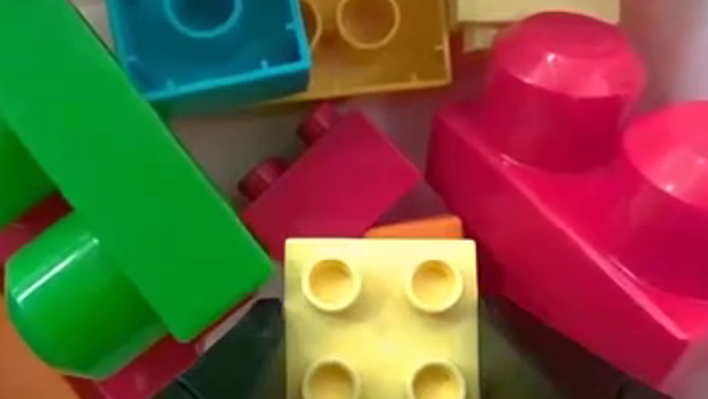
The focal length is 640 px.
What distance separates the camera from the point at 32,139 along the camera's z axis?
94 millimetres

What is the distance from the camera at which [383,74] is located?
134 mm

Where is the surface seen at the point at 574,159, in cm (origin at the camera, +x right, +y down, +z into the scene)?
(3.9, -0.7, 11.5)

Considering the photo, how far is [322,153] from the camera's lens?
0.128 m

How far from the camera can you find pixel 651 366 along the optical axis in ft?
0.342

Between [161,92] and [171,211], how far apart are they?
22 millimetres

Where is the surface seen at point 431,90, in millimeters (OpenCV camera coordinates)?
(17, -25, 148)

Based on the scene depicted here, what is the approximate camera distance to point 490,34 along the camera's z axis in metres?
0.129

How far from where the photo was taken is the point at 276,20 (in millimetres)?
112

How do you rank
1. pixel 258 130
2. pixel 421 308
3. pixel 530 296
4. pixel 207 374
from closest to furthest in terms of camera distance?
pixel 207 374
pixel 421 308
pixel 530 296
pixel 258 130

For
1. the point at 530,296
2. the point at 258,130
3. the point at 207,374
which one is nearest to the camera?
the point at 207,374

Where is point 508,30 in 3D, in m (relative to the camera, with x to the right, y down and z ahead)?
(0.029, -0.031, 0.121)

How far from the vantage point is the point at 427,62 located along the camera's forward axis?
0.134m

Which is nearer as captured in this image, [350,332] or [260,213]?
[350,332]

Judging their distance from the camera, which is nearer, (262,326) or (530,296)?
(262,326)

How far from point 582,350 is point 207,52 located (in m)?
0.076

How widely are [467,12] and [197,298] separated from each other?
0.245ft

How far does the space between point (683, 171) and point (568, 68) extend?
0.025m

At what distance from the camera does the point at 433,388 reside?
9.9 centimetres

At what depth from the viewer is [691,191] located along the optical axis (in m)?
0.097

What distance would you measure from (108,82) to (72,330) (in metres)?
0.039

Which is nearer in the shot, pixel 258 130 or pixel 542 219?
pixel 542 219

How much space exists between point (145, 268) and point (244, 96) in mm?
37
